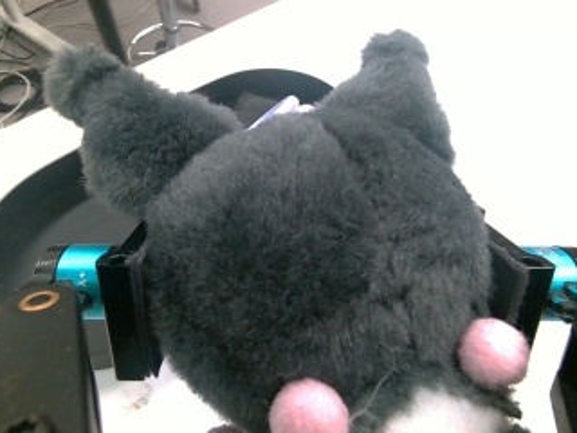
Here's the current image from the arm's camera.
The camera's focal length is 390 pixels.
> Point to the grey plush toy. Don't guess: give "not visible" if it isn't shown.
(312, 244)
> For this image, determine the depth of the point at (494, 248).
~87 millimetres.
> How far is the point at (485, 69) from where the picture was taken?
~410 millimetres.
